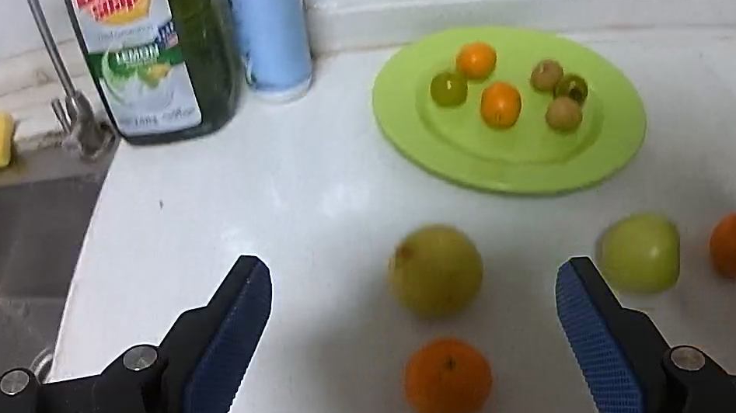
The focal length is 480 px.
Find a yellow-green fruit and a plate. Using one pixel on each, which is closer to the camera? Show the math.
Yellow-green fruit: at (434, 268), depth ≈ 22.3 cm
Plate: at (455, 146), depth ≈ 34.5 cm
Depths: 22.3 < 34.5
Closer to the camera: yellow-green fruit
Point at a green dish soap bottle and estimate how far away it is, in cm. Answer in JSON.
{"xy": [144, 2], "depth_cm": 28.0}
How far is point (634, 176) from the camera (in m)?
0.33
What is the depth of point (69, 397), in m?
0.06
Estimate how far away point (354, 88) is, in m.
0.42
